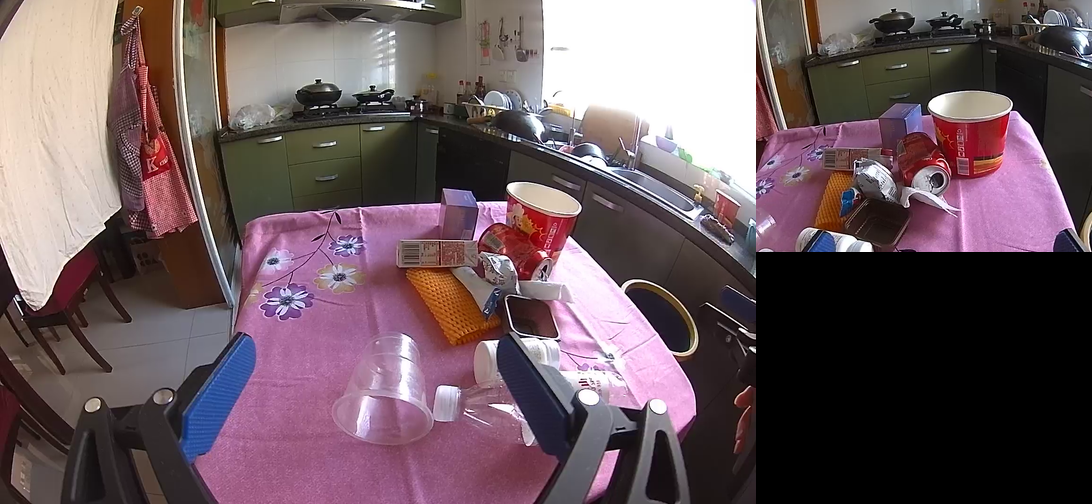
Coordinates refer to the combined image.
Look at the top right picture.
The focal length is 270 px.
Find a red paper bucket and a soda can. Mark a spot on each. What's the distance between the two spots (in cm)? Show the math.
Red paper bucket: at (971, 132), depth ≈ 37.5 cm
Soda can: at (924, 163), depth ≈ 36.2 cm
Offset across the image ≈ 7.9 cm
Depth offset = 37.5 − 36.2 = 1.3 cm
Straight-line distance = √(offset across the image² + depth offset²) = √(7.9² + 1.3²) = 8.0 cm
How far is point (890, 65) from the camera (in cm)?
177.2
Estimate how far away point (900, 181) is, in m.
0.377
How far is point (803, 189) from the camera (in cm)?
42.7
